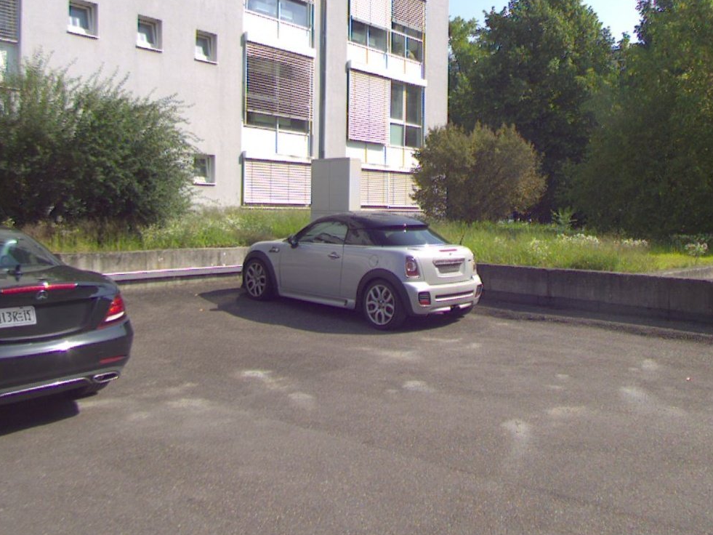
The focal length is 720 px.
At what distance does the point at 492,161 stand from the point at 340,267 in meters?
12.5

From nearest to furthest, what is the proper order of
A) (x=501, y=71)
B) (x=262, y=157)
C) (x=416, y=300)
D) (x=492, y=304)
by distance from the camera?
(x=416, y=300)
(x=492, y=304)
(x=262, y=157)
(x=501, y=71)

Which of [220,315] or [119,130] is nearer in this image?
[220,315]

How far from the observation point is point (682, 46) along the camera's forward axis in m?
17.2

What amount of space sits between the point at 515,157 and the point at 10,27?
1311cm

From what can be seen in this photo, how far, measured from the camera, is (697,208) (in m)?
16.5

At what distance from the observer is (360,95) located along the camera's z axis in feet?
75.6

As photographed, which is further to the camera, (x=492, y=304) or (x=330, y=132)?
(x=330, y=132)

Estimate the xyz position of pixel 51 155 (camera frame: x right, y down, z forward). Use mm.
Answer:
(-4436, -1586, 10581)

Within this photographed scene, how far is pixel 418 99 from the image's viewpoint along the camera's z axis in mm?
26112

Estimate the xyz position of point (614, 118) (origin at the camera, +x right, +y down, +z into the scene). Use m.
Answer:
(6.56, -3.61, 17.87)

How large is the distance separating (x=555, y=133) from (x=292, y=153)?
17.2 metres

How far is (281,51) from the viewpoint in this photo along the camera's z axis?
22.6 m

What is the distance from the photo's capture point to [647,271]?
9102 millimetres

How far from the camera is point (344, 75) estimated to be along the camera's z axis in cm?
2242

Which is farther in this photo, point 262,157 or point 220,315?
point 262,157

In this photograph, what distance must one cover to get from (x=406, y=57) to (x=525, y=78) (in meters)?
9.39

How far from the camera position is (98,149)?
10805mm

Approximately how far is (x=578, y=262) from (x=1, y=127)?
8.56m

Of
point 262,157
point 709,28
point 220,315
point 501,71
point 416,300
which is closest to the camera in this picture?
point 416,300

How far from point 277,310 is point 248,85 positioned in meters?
15.4

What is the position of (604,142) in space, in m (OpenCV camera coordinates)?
(6.32, -3.05, 17.99)

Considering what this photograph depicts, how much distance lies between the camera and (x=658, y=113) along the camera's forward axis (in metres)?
17.0
